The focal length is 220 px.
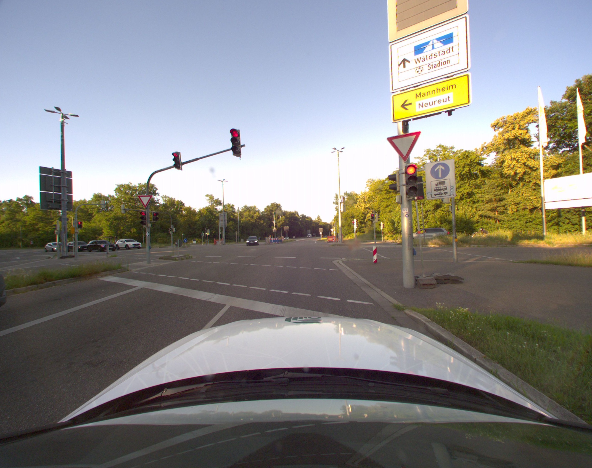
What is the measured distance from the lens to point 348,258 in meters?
12.6

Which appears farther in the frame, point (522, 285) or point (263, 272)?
point (263, 272)

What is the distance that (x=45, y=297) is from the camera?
18.8ft

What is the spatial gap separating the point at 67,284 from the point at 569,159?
49665 mm

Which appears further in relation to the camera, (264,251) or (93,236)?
(93,236)

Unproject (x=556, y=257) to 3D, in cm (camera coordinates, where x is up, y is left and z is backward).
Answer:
(-95, -982, -848)

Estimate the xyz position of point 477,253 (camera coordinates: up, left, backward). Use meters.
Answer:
(-1.17, -9.92, -12.40)

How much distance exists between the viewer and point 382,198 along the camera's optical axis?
5452 cm

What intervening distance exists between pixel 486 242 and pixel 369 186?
175 feet

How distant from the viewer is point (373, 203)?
56.8 metres

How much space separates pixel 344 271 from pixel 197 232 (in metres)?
65.2

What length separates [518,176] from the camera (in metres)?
31.7

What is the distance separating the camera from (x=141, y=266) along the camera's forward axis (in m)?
12.0

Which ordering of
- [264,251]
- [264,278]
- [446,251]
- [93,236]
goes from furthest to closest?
[93,236] > [264,251] > [446,251] > [264,278]

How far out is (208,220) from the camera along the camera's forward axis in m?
66.1

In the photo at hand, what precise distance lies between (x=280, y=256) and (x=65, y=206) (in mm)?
23884

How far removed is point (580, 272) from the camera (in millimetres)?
6494

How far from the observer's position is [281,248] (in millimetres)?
21857

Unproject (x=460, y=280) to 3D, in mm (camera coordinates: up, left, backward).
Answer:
(-1270, -4345, -5999)

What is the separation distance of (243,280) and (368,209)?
62278 millimetres

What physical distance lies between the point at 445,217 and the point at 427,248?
2588 centimetres

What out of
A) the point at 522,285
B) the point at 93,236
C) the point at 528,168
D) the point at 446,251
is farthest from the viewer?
the point at 93,236

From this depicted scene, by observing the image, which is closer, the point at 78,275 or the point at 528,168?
the point at 78,275
